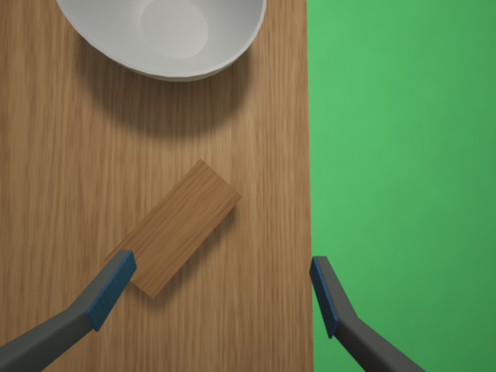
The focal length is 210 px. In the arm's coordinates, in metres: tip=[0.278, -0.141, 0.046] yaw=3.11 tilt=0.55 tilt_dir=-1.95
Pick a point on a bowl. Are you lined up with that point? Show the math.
Bowl: at (168, 33)
Spot straight below the gripper: (212, 226)
Gap right in the picture ≈ -0.052 m
Gap up in the picture ≈ 0.199 m
Picture right, in the arm's axes = (cos(yaw), sin(yaw)) = (cos(3.11), sin(3.11)) = (-1.000, 0.032)
Picture up, in the arm's axes = (-sin(yaw), cos(yaw)) = (-0.032, -1.000)
Move = gap right · picture right + gap up · picture up = -0.052 · (-1.000, 0.032) + 0.199 · (-0.032, -1.000) = (0.046, -0.201) m
Target = tip + move = (0.278, -0.141) + (0.046, -0.201) = (0.324, -0.342) m
Length of the move = √(0.046² + (-0.201)²) = 0.206 m
Lined up (within 0.02 m)? 0.206 ≥ 0.02, so no
